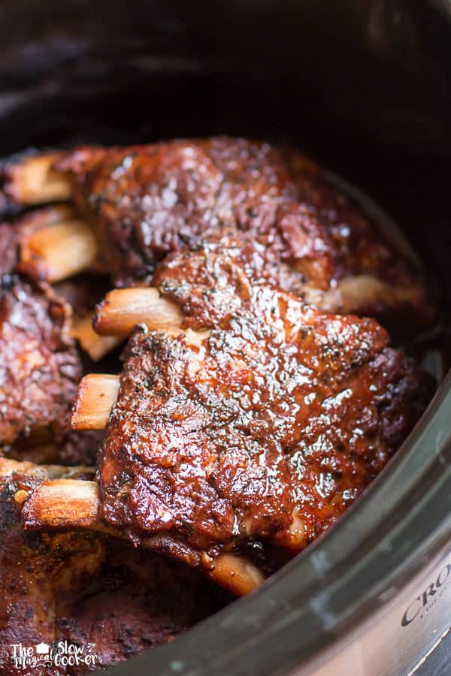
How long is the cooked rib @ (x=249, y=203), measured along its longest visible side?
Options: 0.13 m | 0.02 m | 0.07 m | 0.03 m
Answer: 0.13 m
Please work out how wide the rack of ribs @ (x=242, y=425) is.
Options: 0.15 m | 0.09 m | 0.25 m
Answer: 0.09 m
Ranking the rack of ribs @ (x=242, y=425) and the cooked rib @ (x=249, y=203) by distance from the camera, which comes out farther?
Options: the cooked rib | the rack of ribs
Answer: the cooked rib
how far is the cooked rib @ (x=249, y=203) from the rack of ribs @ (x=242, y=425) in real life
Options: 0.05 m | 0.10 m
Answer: 0.10 m
